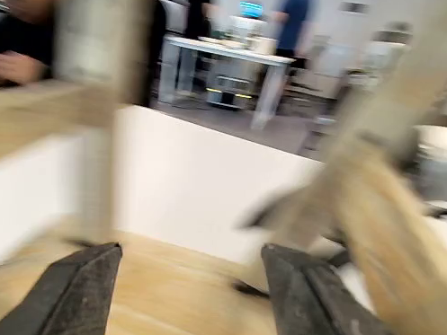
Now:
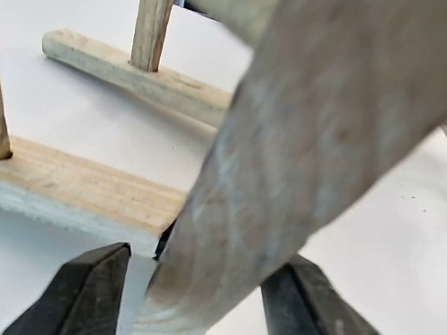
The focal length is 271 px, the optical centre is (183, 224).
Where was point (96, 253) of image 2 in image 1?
on the gripper
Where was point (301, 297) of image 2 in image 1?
on the gripper
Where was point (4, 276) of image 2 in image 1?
out of view
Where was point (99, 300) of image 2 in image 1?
on the gripper
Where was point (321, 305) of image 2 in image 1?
on the gripper
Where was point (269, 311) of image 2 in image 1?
on the gripper
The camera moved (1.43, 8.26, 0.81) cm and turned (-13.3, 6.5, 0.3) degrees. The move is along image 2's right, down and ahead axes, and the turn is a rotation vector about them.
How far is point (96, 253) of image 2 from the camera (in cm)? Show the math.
Same point in image 1: it moves with the camera, so can't triangulate
Estimated depth ≈ 8.0 cm
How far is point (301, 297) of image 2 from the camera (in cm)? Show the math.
Same point in image 1: it moves with the camera, so can't triangulate
Estimated depth ≈ 6.3 cm
